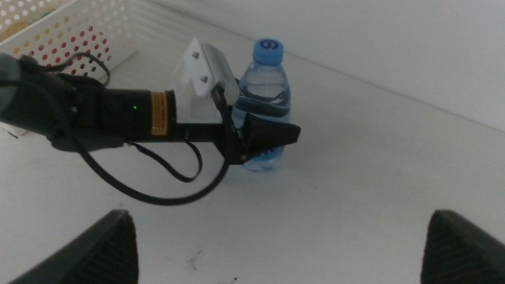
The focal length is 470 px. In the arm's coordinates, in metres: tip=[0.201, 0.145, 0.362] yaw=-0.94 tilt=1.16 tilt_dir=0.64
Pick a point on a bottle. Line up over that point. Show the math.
Bottle: pixel (262, 100)
Going straight down, the gripper lands: below the picture
Gap right in the picture: about -0.004 m
Gap up in the picture: about 0.312 m
Picture right, in the arm's axes = (cos(yaw), sin(yaw)) = (cos(-0.94), sin(-0.94)) = (0.590, -0.808)
Picture up, in the arm's axes = (-sin(yaw), cos(yaw)) = (0.808, 0.590)
Move = gap right * picture right + gap up * picture up = -0.004 * (0.590, -0.808) + 0.312 * (0.808, 0.590) = (0.250, 0.187) m
Goal = tip + move = (0.201, 0.145) + (0.250, 0.187) = (0.451, 0.332) m
Distance to move = sqrt(0.250^2 + 0.187^2) = 0.312 m
Lined up before moving (within 0.02 m)? 0.312 >= 0.02, so no
